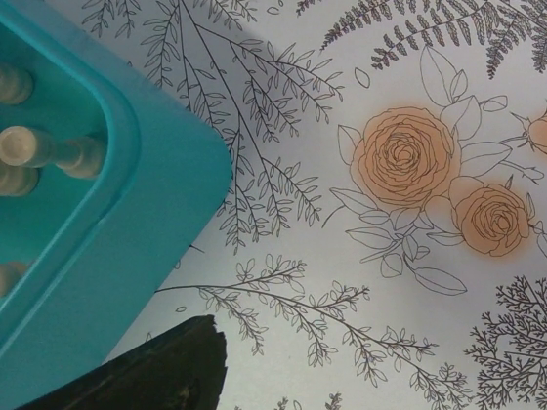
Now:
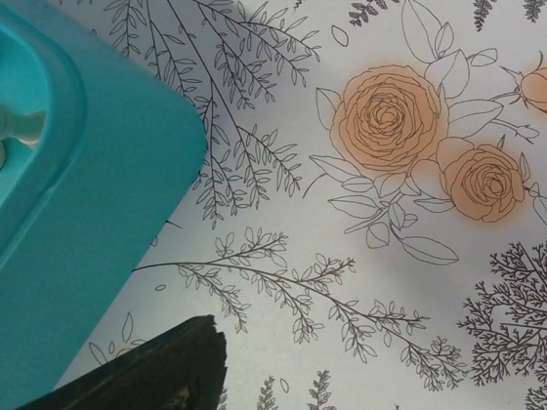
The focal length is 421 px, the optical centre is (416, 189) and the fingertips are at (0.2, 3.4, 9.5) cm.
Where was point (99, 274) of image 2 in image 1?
[126, 296]
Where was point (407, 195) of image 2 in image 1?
[421, 229]
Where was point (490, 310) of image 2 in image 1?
[495, 339]
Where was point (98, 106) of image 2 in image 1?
[146, 142]
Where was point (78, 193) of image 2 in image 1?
[123, 223]
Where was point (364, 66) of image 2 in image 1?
[384, 107]
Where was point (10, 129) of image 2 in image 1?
[50, 156]
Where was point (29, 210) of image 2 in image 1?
[81, 239]
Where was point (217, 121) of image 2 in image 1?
[243, 152]
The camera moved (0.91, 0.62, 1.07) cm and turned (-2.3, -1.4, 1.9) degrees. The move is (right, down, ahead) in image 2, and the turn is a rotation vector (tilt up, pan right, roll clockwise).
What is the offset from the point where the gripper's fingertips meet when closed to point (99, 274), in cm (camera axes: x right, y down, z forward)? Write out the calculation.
Match in image 1: (126, 296)
Lens distortion: small
Corrected for the turn = (126, 296) rotated by (2.3, 1.4, -1.9) degrees = (147, 286)
Disparity in x = 147 - 99 = 48 px
Pixels from centre = 147 - 416 = -269 px
Depth = (focal length · move right - pixels from centre · move ahead) / disparity = (421 · 0.91 - (-269) · 1.07) / 48 = (383.11 - (-287.83)) / 48 = 670.94 / 48 = 14.0 cm
Right of the camera ≈ -10.7 cm
Down from the camera ≈ 2.9 cm
From the fingertips = (right, down, depth) - fingertips = (-10.7, 2.9, 14.0) - (0.2, 3.4, 9.5) = (-10.9, -0.5, 4.5) cm
Between the fingers? no
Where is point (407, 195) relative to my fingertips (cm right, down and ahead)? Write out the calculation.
Match in image 1: (421, 229)
Lens distortion: small
Corrected for the turn = (421, 229) rotated by (2.3, 1.4, -1.9) degrees = (432, 212)
Disparity in x = 432 - 407 = 25 px
Pixels from centre = 432 - 416 = 16 px
Depth = (focal length · move right - pixels from centre · move ahead) / disparity = (421 · 0.91 - 16 · 1.07) / 25 = (383.11 - 17.12) / 25 = 365.99 / 25 = 14.6 cm
Right of the camera = (x - centre x) · depth / focal length = (407 - 416) · 14.6 / 421 = -0.3 cm
Down from the camera = (y - centre y) · depth / focal length = (195 - 189) · 14.6 / 421 = 0.2 cm
From the fingertips = (right, down, depth) - fingertips = (-0.3, 0.2, 14.6) - (0.2, 3.4, 9.5) = (-0.5, -3.2, 5.1) cm
Between the fingers? no
